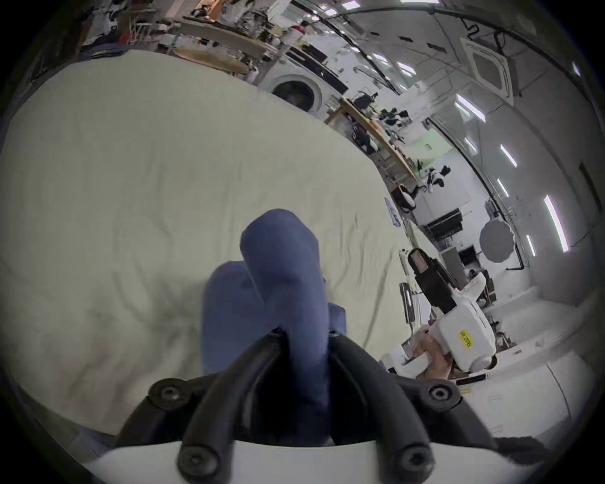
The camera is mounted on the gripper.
Quick one: depth of pixel (391, 123)?
(1) 5.302 meters (2) 3.322 meters
(2) 3.322 meters
Which of pixel (170, 207) and pixel (457, 199) is at the greater distance from the camera?
(1) pixel (457, 199) (2) pixel (170, 207)
(1) pixel (457, 199)
So is pixel (196, 187) further from the camera than 0.59 meters, would you say?
(1) Yes (2) No
(2) No
How far does pixel (431, 277) lie from the point of view of this shot?
(1) 0.397 meters (2) 0.078 meters (3) 0.134 meters (4) 0.231 meters
(4) 0.231 meters
